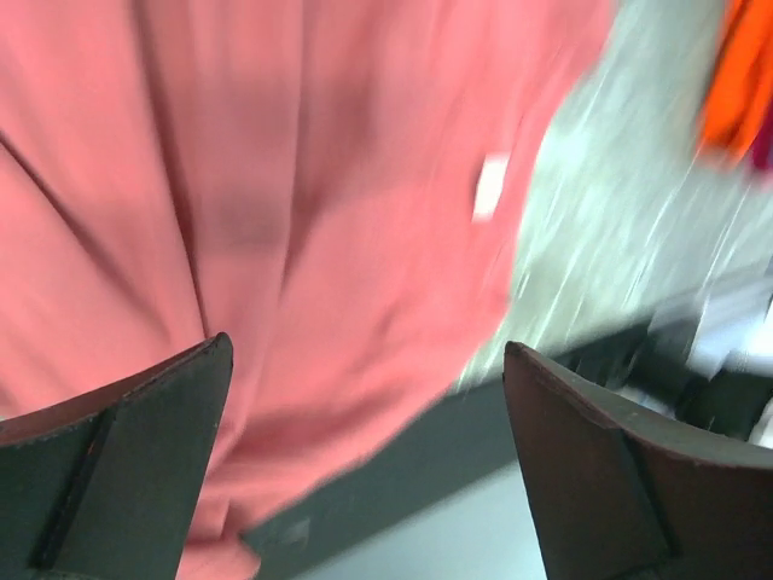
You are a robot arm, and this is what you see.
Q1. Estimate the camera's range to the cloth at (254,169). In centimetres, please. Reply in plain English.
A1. It's roughly 22.2 cm from the lens.

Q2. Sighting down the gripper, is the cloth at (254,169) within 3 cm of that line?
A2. No.

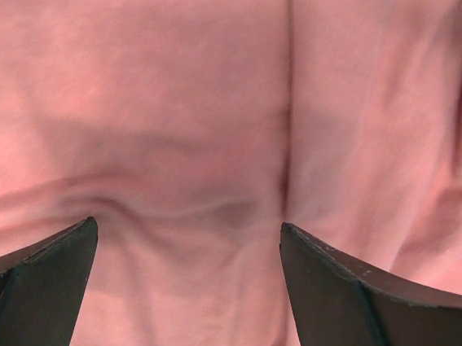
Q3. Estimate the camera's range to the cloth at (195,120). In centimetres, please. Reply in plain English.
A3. It's roughly 14.5 cm from the lens.

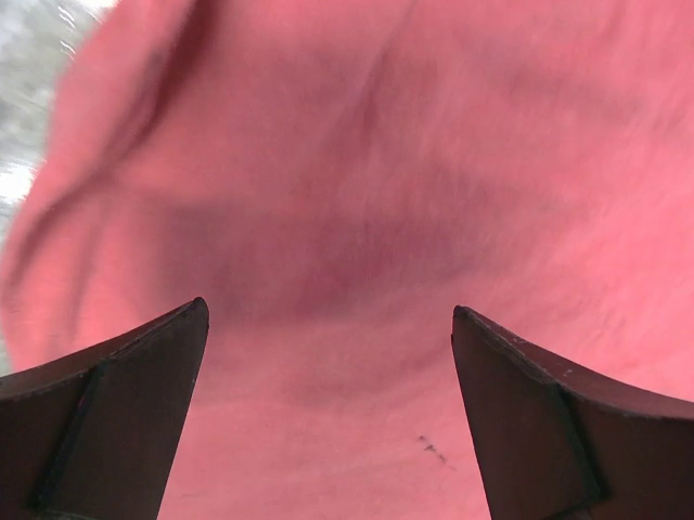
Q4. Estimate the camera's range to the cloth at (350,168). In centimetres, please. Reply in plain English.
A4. It's roughly 15.7 cm from the lens.

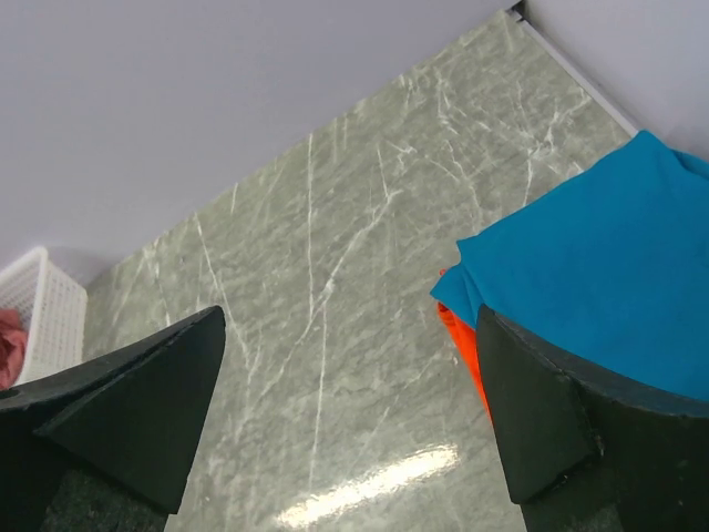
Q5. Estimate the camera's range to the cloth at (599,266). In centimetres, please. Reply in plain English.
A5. It's roughly 33.6 cm from the lens.

